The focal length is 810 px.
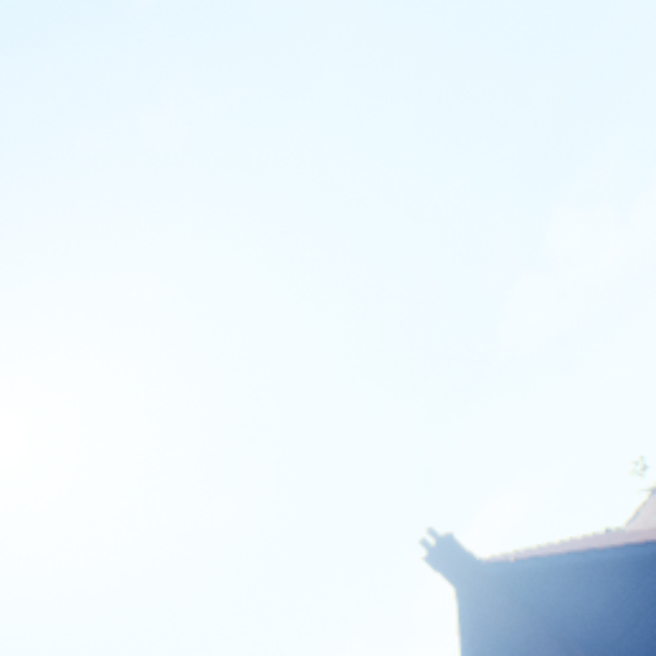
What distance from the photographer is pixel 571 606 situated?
76.1 feet

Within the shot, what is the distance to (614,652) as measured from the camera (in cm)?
2242

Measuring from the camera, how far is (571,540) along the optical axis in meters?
29.0

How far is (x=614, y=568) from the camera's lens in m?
22.6

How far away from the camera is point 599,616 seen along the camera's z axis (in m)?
22.7

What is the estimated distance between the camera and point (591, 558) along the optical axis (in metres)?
22.6
